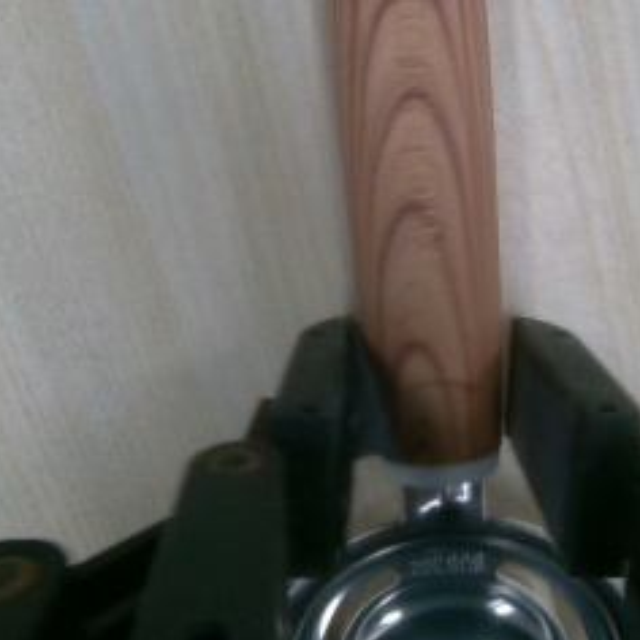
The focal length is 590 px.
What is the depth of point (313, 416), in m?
0.070
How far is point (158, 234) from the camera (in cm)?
11.1
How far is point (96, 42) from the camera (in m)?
0.102
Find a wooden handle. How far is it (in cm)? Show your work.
Location: (424, 204)
Endpoints: (353, 235), (496, 225)
Size in pixels = sqrt((496 - 353)^2 + (235 - 225)^2) = 143 px
True size: about 2.1 cm
Depth = focal length * true size / size in pixels = 590 * 2.1 / 143 = 8.7 cm
